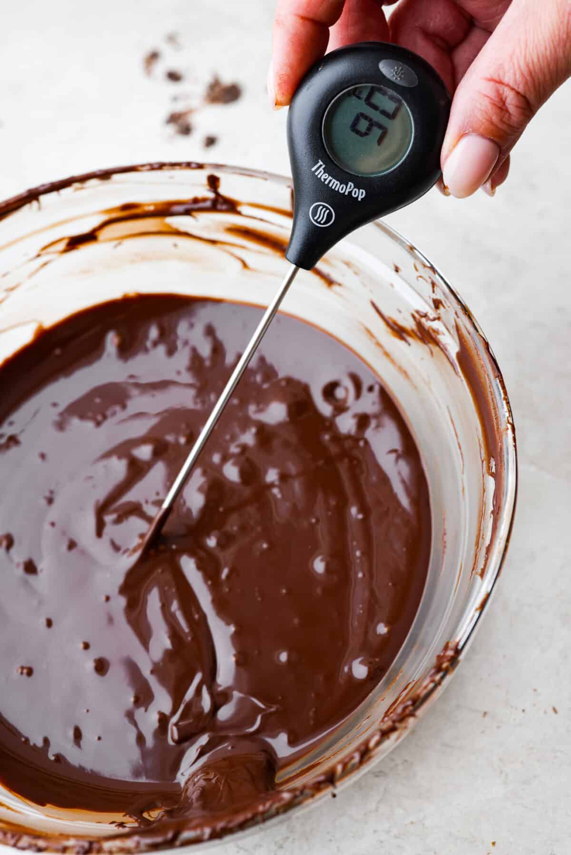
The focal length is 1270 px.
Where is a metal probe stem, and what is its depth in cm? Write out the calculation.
Pixel: (218, 410)
Edge pixels: (141, 552), (295, 267)
Apparent size = √((295 - 141)² + (552 - 267)²) = 324 px
Real size ≈ 10.1 cm
Depth = focal length × real size / apparent size = 1270 × 10.1 / 324 = 39.6 cm
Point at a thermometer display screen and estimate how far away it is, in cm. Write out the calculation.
Pixel: (367, 130)
Edge pixels: (355, 174), (380, 86)
Apparent size = √((380 - 355)² + (174 - 86)²) = 91 px
Real size ≈ 2.6 cm
Depth = focal length × real size / apparent size = 1270 × 2.6 / 91 = 36.3 cm
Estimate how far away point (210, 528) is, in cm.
40.5
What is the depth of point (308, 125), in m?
0.359
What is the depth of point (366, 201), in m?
0.360
